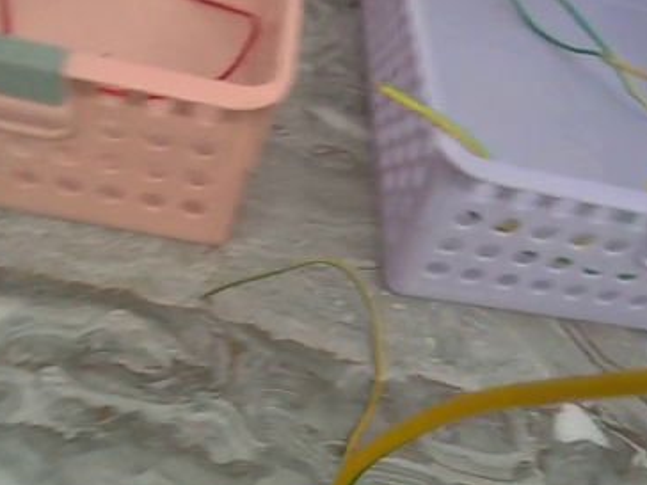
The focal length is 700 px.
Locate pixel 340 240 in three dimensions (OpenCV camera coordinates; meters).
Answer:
(0.007, 0.000, 0.296)

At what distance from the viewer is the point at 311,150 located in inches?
13.02

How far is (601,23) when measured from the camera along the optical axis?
0.491m

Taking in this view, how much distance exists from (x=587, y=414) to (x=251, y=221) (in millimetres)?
154

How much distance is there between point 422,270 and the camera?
267 mm

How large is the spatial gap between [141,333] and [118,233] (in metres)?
0.046

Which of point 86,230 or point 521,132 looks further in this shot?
point 521,132

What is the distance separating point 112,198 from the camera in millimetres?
253

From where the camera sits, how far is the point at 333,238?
0.296m

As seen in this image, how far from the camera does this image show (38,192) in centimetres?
25.3

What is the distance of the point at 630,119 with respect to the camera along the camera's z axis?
416 mm

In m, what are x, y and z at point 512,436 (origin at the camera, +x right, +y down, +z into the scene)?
(0.070, 0.071, 0.252)

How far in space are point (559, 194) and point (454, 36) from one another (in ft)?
0.776

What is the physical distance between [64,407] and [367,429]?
0.329 ft

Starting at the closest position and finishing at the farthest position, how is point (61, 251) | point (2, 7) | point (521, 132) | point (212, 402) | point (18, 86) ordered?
1. point (18, 86)
2. point (212, 402)
3. point (61, 251)
4. point (2, 7)
5. point (521, 132)

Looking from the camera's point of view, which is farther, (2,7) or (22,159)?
(2,7)

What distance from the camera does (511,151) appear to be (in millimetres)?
364
